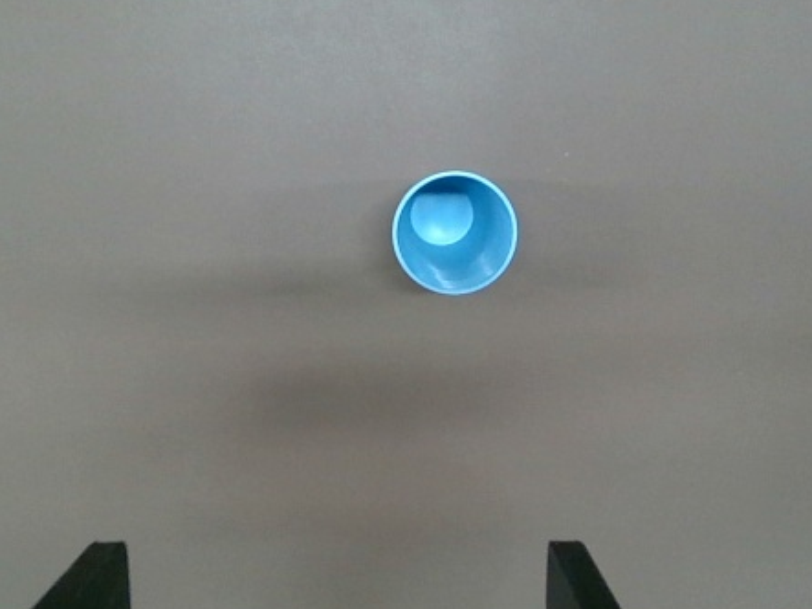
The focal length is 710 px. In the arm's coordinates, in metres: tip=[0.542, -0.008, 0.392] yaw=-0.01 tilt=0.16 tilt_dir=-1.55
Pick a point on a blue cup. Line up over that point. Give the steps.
Blue cup: pixel (455, 226)
Going straight down, the gripper lands at: (368, 244)
Error right in the image ≈ 0.066 m
Error up in the image ≈ 0.015 m
Image right, in the arm's axes = (cos(yaw), sin(yaw)) = (cos(-0.01), sin(-0.01)) = (1.000, -0.010)
Image up, in the arm's axes = (-sin(yaw), cos(yaw)) = (0.010, 1.000)
Move = error right × image right + error up × image up = 0.066 × (1.000, -0.010) + 0.015 × (0.010, 1.000) = (0.066, 0.014) m
Goal = tip + move = (0.542, -0.008) + (0.066, 0.014) = (0.608, 0.006) m
Distance to move = √(0.066² + 0.014²) = 0.067 m
Lined up before the move (within 0.02 m)? 0.067 ≥ 0.02, so no
